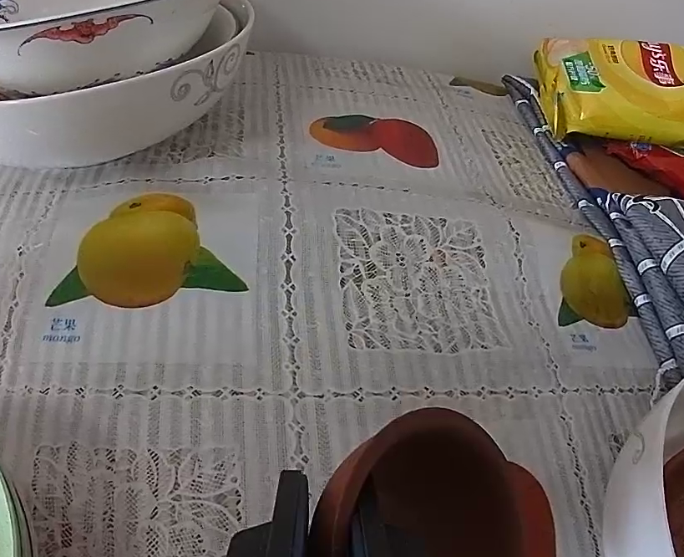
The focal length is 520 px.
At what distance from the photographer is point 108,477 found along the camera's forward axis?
16.0 cm

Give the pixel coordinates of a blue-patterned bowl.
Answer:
(98, 2)

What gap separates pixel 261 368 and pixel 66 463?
86 mm

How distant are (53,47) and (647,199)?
334 mm

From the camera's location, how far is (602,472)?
202 mm

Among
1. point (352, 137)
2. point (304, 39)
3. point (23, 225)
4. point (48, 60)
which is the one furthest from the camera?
point (304, 39)

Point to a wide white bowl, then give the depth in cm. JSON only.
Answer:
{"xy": [82, 110], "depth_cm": 20.0}

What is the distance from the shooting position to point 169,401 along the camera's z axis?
185 mm

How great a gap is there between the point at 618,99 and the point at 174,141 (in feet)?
1.01

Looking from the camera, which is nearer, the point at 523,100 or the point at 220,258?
the point at 220,258

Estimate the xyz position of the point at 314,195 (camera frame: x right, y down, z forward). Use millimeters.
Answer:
(-14, -44, 271)

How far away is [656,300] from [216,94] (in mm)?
265

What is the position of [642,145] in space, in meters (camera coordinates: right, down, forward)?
(0.244, -0.117, 0.360)

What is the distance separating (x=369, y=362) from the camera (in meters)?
0.21

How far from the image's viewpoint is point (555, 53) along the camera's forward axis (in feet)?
1.18

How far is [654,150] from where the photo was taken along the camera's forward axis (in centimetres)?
35.7

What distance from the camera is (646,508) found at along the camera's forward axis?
5.32 inches

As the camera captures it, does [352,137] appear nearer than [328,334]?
No

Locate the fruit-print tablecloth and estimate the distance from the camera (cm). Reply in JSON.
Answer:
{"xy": [399, 269], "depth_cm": 25.1}

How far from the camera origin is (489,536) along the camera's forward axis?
0.405 feet

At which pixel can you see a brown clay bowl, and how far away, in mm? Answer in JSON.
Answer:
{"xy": [458, 512], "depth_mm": 126}
